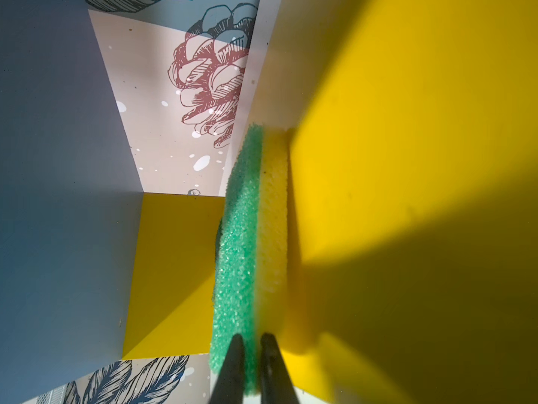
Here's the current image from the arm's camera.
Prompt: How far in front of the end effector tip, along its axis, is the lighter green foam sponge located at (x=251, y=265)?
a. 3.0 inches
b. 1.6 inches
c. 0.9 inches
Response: c

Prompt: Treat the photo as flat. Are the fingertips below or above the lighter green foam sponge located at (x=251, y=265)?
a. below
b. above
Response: a

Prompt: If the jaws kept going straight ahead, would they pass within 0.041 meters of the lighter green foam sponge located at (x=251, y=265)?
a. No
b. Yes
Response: b

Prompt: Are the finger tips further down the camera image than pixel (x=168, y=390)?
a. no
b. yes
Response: a

